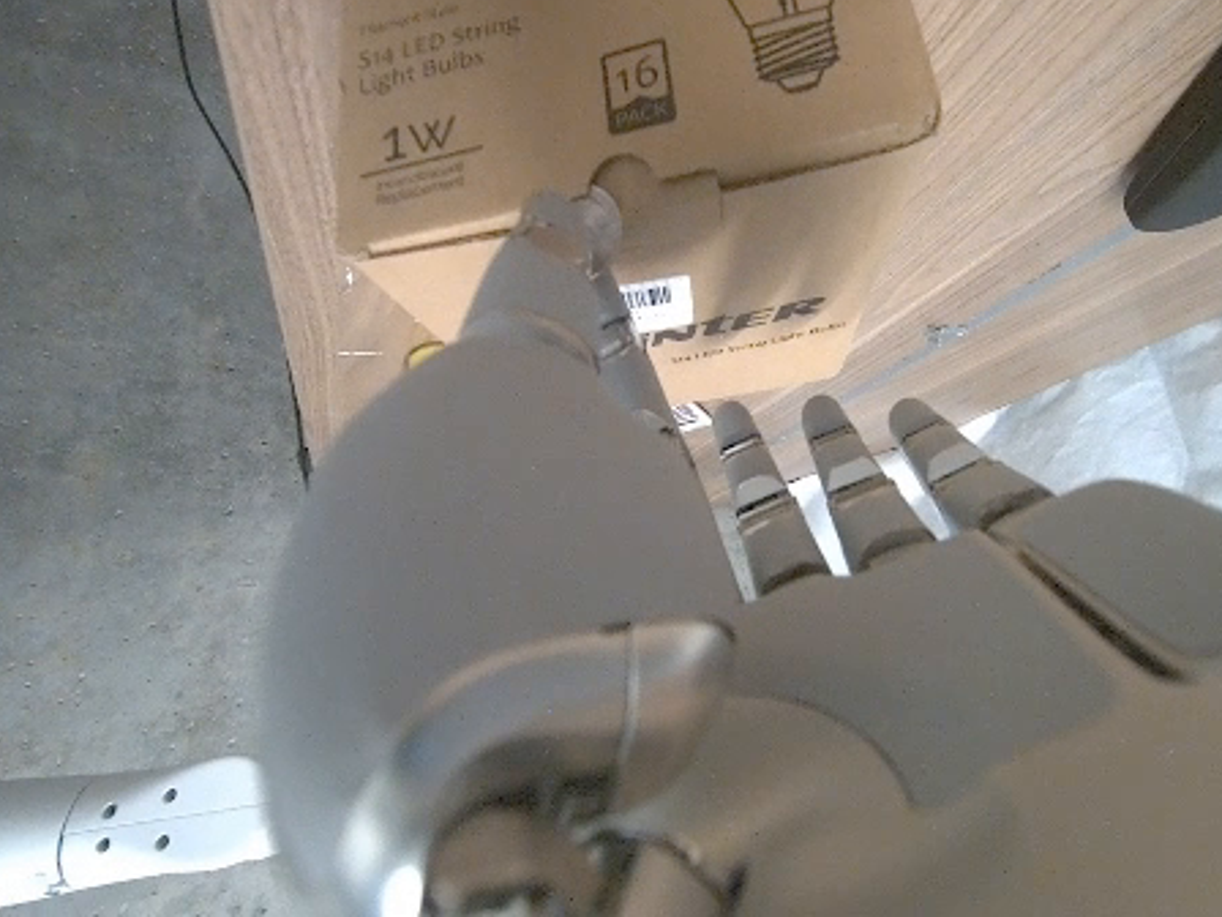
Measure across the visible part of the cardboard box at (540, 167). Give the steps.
Physical size ≈ 14.6 cm
Edges: (339, 167), (909, 167)
Size in the image = 909 - 339 = 570 px
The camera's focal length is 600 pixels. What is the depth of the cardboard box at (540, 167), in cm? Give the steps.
Distance = focal length * physical size / size in the image = 600 * 14.6 / 570 = 15.4 cm
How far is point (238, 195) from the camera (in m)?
0.847
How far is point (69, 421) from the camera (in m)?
0.698
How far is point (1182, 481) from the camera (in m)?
0.588
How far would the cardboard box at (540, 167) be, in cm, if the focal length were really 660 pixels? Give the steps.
Distance = focal length * physical size / size in the image = 660 * 14.6 / 570 = 16.9 cm
